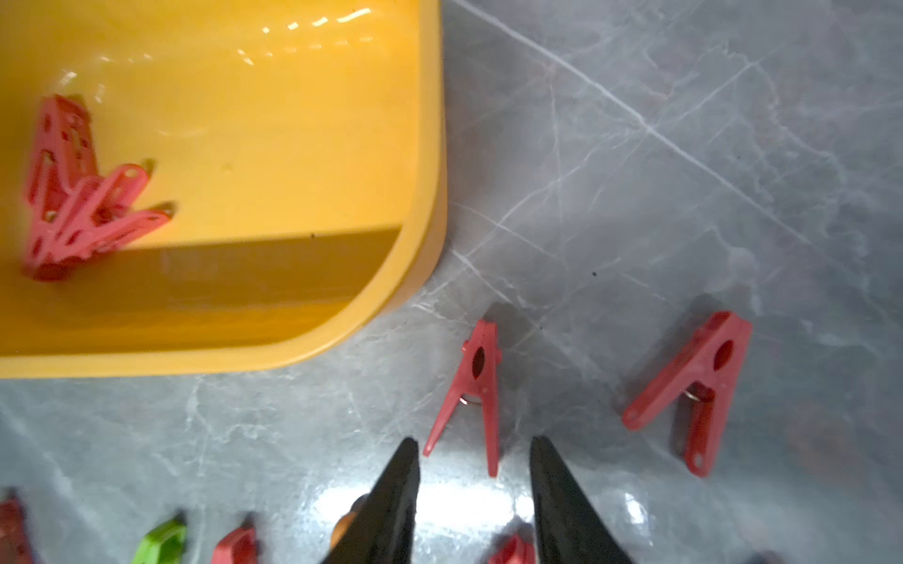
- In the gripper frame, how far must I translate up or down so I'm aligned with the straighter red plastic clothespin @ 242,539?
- 66 millimeters down
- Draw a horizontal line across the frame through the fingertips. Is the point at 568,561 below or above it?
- below
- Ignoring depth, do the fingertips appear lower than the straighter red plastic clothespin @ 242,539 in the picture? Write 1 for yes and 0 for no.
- 0
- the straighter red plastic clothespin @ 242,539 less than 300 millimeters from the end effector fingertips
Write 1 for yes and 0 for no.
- 1
